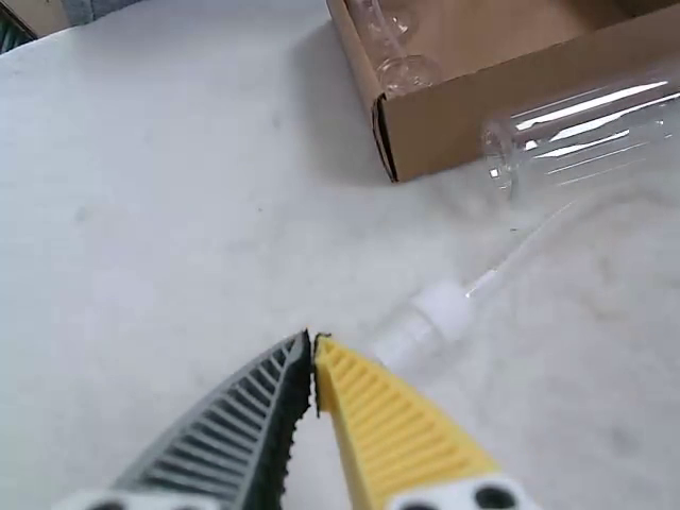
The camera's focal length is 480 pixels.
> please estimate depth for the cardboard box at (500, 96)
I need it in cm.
Around 23.6 centimetres.
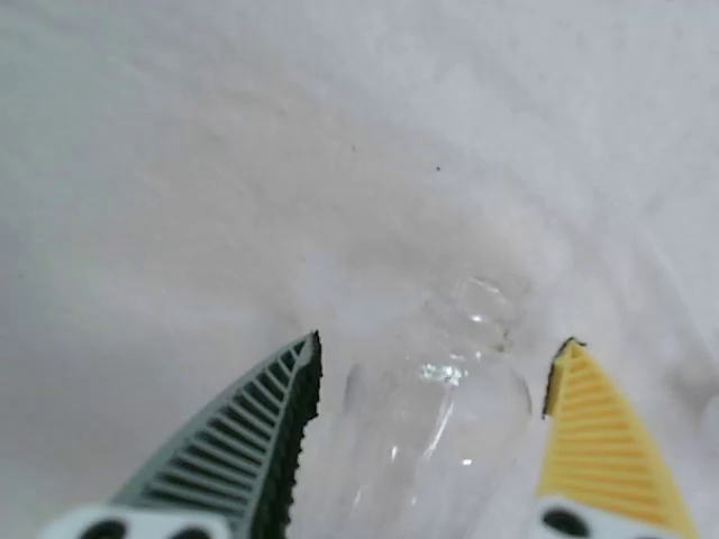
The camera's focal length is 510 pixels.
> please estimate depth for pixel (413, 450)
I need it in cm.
Around 13.4 centimetres.
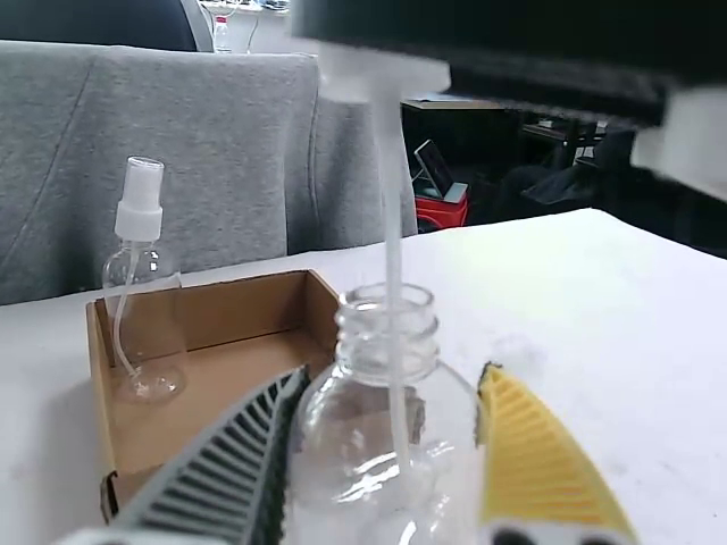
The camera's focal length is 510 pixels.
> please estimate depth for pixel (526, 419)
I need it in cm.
Around 10.3 centimetres.
